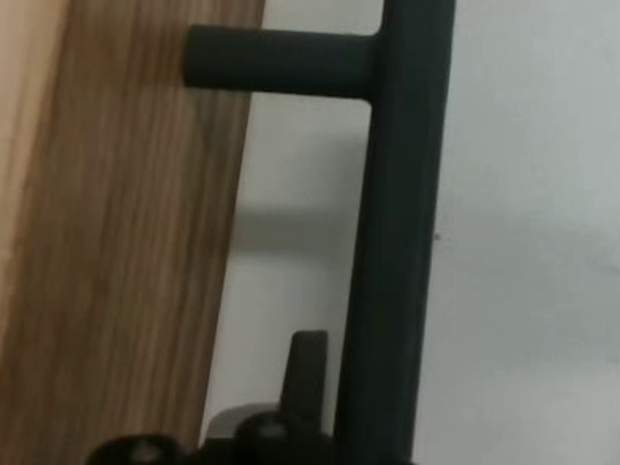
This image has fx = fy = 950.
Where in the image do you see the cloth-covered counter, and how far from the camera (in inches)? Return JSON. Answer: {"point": null, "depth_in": null}
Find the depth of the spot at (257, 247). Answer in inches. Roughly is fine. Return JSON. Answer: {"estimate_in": 11}
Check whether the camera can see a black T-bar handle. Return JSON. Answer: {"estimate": true}
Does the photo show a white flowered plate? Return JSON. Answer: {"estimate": false}
